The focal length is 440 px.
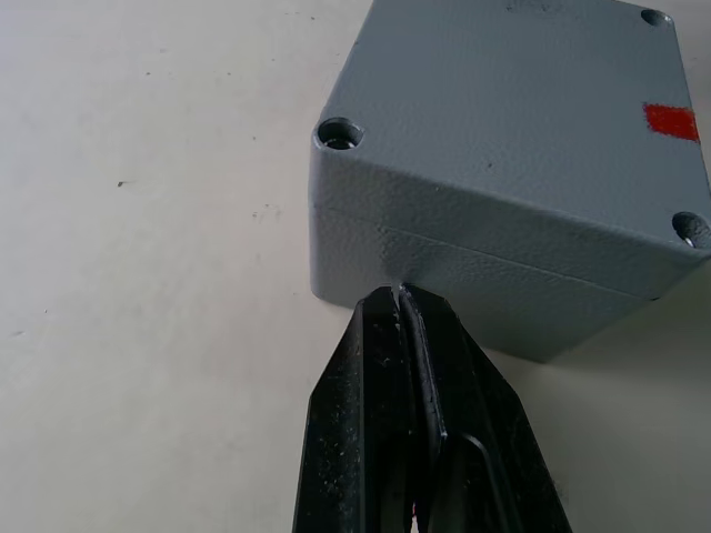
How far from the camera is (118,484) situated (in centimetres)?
9.4

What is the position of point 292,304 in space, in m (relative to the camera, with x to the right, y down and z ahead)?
(-0.017, 0.011, 0.119)

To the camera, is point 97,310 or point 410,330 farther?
point 97,310

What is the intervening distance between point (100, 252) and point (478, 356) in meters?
0.11

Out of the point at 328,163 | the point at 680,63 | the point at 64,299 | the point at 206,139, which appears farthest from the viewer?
the point at 206,139

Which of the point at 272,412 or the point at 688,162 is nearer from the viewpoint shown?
the point at 688,162

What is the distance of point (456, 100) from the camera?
0.266ft

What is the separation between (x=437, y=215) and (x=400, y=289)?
0.03 metres

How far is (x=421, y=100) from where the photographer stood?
0.08 meters

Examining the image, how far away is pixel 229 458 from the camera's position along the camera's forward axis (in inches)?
3.86

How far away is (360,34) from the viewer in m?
0.09

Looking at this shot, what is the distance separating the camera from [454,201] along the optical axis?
7.3 centimetres

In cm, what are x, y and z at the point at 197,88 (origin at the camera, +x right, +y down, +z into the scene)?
(-5.8, -6.4, 15.8)

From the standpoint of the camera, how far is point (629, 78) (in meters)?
0.09

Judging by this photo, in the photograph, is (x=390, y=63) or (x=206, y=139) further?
(x=206, y=139)

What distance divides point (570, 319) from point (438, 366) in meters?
0.04

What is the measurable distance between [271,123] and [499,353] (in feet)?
0.35

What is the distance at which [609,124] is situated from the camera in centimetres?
8.4

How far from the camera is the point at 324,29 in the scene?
183 mm

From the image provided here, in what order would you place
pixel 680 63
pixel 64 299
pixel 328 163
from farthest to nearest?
pixel 64 299
pixel 680 63
pixel 328 163

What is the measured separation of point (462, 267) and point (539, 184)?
0.02 m

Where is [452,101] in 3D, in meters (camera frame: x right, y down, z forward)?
(0.018, -0.030, 0.081)

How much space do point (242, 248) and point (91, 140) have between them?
67mm
